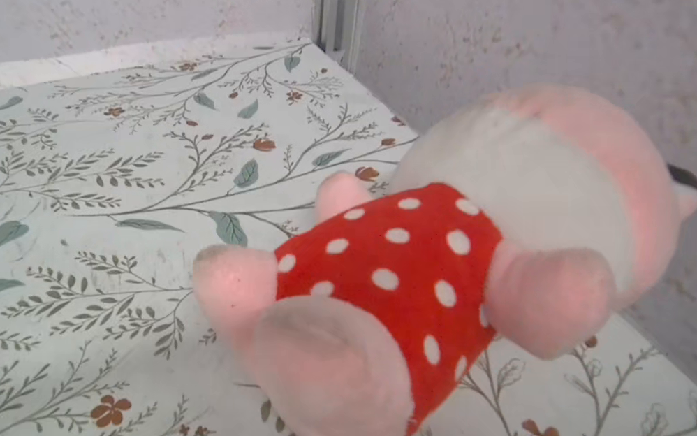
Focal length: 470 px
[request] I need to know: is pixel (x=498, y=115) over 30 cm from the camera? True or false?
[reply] False.
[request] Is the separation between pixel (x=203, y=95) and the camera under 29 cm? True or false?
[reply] False.
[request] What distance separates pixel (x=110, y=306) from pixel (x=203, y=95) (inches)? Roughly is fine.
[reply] Approximately 9 in.
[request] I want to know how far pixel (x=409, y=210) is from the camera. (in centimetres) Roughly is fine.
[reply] Approximately 17 cm.
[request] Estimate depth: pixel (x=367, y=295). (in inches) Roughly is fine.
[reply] Approximately 6 in.
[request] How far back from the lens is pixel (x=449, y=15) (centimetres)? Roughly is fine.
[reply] Approximately 40 cm.
